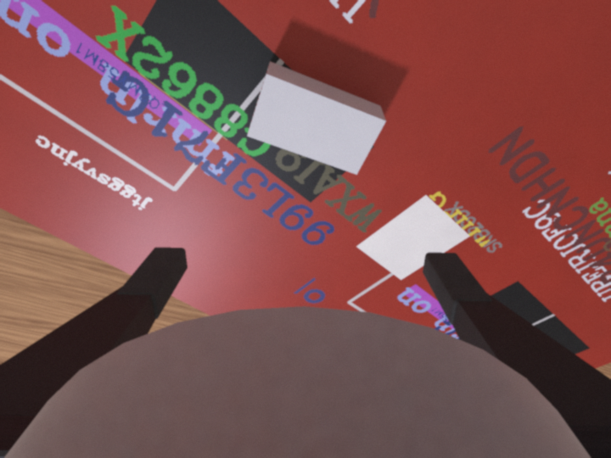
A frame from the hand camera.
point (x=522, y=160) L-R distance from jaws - Right by 4.4 inches
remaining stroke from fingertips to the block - 3.1 inches
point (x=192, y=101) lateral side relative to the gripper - Left
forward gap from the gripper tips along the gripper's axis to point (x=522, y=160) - 4.0 inches
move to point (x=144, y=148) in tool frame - Left by 3.3 inches, up by 0.4 inches and forward by 4.0 inches
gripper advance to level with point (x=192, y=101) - 3.7 inches
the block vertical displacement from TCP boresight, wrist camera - Up by 1.1 inches
